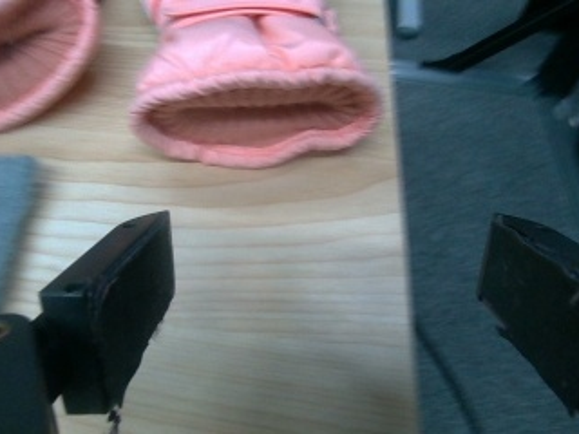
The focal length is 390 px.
Depth-wise, of the spot at [411, 188] and the spot at [570, 96], the nearer is the spot at [411, 188].
Seen from the camera, the spot at [348, 364] lies at a depth of 5.3 in.
The scene depth at the spot at [236, 337] is 5.4 in.
distance from the spot at [348, 364] to the spot at [234, 107] is roughly 4.1 in
Measured from the camera, the spot at [368, 125] is 6.6 in away.
Behind the spot at [234, 107], at a greater camera distance, sits the spot at [532, 116], by 37.4 in.
The Euclidean distance from the spot at [236, 337] to the spot at [570, 96] measures 54.4 in.
